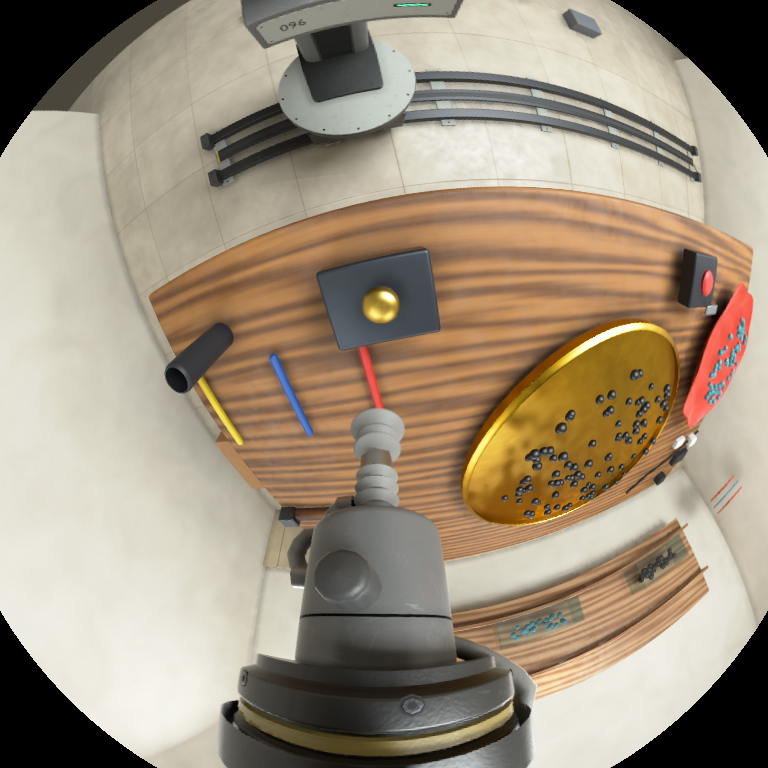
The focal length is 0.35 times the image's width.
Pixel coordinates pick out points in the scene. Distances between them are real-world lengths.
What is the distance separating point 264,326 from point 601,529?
2.315 m

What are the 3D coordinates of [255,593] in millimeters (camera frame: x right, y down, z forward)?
(-960, 1564, 1415)

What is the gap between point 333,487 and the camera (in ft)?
2.230

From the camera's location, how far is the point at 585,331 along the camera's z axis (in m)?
0.434

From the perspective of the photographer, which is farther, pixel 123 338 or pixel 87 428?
pixel 123 338

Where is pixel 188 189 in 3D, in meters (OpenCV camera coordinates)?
(-0.880, -0.876, 0.753)

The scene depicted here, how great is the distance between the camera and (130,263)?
88.9 cm

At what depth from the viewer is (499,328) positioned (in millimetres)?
435

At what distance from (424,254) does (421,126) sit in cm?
92.8

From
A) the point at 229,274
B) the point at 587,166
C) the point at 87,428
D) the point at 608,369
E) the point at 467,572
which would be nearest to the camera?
the point at 229,274

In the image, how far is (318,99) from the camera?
0.463 m

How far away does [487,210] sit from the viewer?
325 millimetres

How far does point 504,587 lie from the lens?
1.258 meters

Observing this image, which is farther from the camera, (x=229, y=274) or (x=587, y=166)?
(x=587, y=166)

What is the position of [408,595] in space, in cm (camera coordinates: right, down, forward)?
(0.5, 4.5, 4.5)

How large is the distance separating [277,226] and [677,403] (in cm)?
173.9

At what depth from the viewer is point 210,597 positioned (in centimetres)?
101.7

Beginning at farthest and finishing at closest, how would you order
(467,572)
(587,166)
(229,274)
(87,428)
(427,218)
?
(467,572), (587,166), (87,428), (229,274), (427,218)

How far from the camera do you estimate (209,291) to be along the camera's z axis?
380 millimetres

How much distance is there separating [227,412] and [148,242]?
3.917 feet

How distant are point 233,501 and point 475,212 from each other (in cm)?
206.7

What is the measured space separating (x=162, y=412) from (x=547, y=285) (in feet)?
5.737
